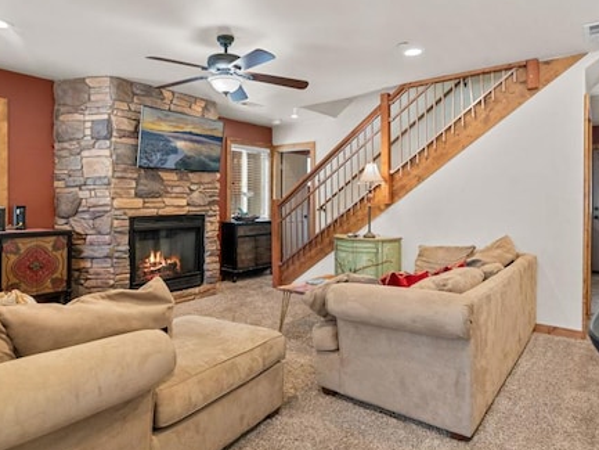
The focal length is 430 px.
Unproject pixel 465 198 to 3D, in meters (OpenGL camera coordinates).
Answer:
(1.69, 0.27, -4.42)

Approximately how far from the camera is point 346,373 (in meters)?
2.55

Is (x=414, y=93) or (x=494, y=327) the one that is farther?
(x=414, y=93)

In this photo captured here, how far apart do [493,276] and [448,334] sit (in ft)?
3.12

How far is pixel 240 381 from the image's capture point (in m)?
2.07

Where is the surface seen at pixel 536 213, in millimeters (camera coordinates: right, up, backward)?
(2189, 106, -4035)

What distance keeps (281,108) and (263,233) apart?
1.93 metres

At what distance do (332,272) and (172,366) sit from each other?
3.87 meters

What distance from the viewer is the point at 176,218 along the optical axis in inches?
205

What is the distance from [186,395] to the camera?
5.85 feet

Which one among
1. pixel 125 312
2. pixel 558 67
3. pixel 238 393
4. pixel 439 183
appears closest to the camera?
pixel 125 312

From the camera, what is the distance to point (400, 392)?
7.69ft

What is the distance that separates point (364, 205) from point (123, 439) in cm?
396

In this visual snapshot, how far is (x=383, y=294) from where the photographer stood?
2.28 metres

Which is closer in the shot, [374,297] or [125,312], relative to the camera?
[125,312]

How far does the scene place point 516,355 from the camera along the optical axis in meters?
3.16

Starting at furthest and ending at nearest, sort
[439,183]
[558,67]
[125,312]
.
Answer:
[439,183], [558,67], [125,312]

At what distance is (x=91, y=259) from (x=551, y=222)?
4560 mm

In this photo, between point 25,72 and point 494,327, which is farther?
point 25,72

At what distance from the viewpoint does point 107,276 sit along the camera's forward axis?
4.58m

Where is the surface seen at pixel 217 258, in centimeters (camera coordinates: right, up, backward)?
(-109, -44, -575)

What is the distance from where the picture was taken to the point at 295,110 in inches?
246

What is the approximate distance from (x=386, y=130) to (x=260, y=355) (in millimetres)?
3440
